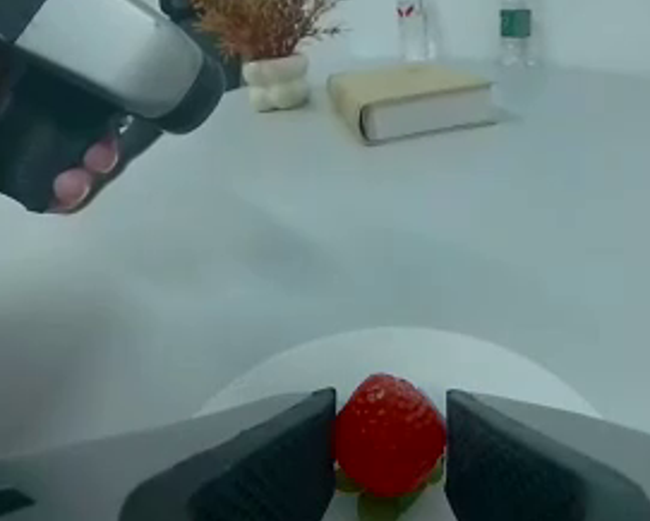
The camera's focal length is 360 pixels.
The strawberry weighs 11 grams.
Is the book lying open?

No, it's closed.

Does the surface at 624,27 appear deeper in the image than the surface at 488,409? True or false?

true

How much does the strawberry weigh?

11 grams

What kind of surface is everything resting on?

Everything is resting on a smooth, plain white surface that looks like a tabletop.

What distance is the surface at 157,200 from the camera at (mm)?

343

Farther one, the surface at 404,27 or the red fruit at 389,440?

surface at 404,27

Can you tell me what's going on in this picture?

A gripper holds a red strawberry over a white plate, while another hand-held device, a book, a pot of dried plants and some bottles are visible around the table.

